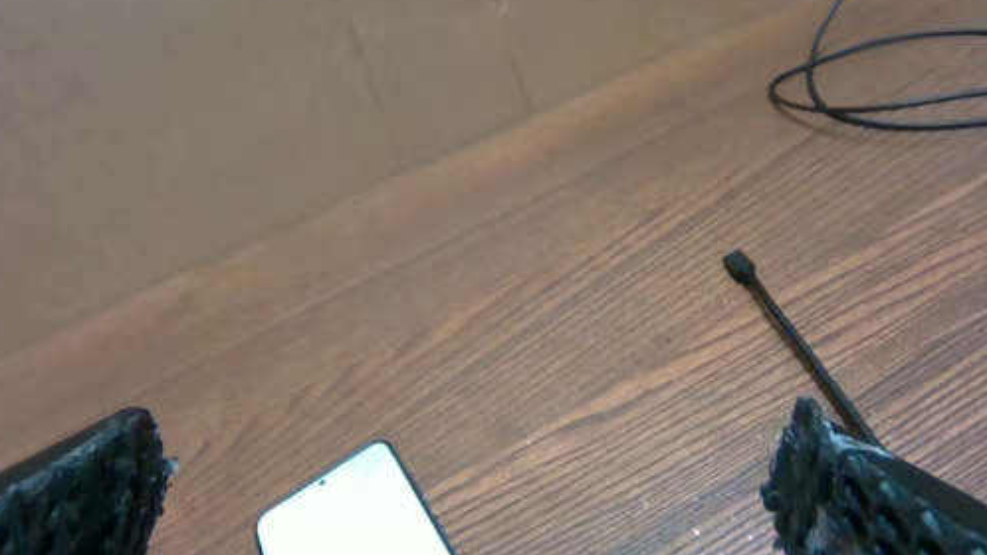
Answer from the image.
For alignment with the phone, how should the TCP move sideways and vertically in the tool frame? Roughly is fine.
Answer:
6 centimetres to the left and 18 centimetres down.
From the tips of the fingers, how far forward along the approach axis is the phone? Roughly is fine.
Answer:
13 centimetres.
